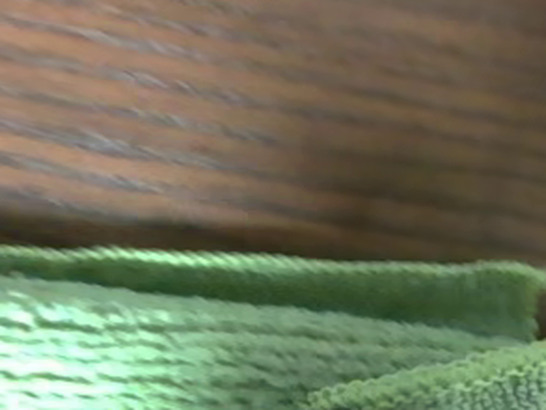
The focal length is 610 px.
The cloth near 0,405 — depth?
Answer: around 11cm
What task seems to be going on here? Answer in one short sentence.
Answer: A green cloth seems to be being handled, perhaps to fold it or pick it up.
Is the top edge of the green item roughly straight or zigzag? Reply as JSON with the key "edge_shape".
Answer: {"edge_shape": "straight"}
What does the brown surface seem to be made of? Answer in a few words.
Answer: Wood, or something wood-grained
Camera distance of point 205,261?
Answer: around 12cm
